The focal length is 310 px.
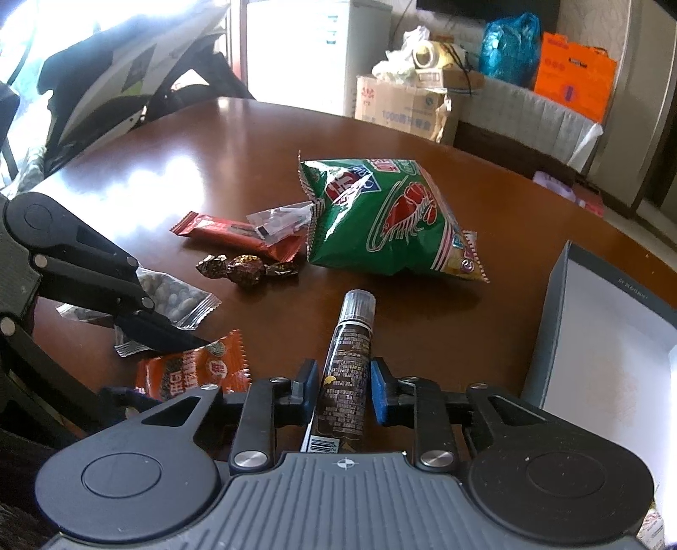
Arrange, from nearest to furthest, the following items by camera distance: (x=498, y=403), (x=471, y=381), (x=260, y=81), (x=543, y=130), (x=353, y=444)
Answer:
1. (x=498, y=403)
2. (x=353, y=444)
3. (x=471, y=381)
4. (x=543, y=130)
5. (x=260, y=81)

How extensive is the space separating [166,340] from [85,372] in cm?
8.4

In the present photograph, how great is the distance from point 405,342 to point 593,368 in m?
0.147

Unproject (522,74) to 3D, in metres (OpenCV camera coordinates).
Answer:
(0.962, -1.166, 1.225)

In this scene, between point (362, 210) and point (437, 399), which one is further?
point (362, 210)

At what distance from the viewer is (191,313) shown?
18.8 centimetres

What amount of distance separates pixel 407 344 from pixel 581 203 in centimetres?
173.4

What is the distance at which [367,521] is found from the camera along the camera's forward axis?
3.8 centimetres

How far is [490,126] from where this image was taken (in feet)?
4.840

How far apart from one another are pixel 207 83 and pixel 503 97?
4.839ft

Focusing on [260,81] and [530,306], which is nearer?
[530,306]

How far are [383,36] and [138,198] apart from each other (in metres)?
2.131

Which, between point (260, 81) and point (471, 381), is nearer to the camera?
point (471, 381)

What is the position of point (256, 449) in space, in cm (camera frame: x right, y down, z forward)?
(-2.0, 3.5, 6.0)

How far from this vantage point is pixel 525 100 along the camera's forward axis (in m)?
1.241

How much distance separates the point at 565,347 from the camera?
186 mm

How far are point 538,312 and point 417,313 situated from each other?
10.3 centimetres

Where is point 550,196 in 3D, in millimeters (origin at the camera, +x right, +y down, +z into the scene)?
(291, -129, 369)

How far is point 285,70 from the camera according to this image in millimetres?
1710

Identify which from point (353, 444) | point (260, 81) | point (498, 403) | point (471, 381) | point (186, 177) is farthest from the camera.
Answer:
point (260, 81)

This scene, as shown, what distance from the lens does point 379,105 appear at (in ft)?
4.635

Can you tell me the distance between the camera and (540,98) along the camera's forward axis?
1179mm

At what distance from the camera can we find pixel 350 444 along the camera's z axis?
0.115 m
